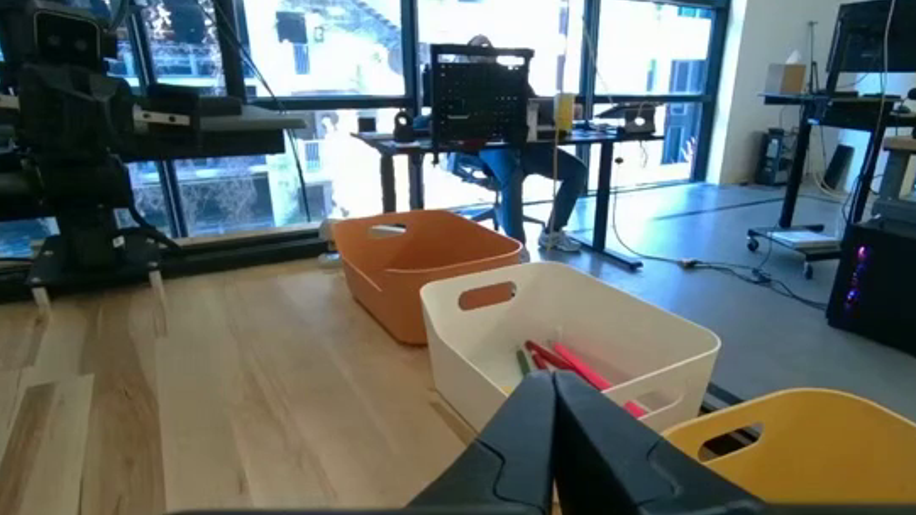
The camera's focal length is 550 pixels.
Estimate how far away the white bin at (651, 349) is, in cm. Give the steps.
Physical size ≈ 20.4 cm
Opposite edges: (428, 345), (718, 348)
Size in pixels = √((718 − 428)² + (348 − 345)²) = 290 px
Distance from the camera = focal length × physical size ÷ size in pixels = 550 × 20.4 ÷ 290 = 38.7 cm
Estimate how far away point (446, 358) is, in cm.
39.8
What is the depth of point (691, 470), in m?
0.067
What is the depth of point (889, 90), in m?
3.007
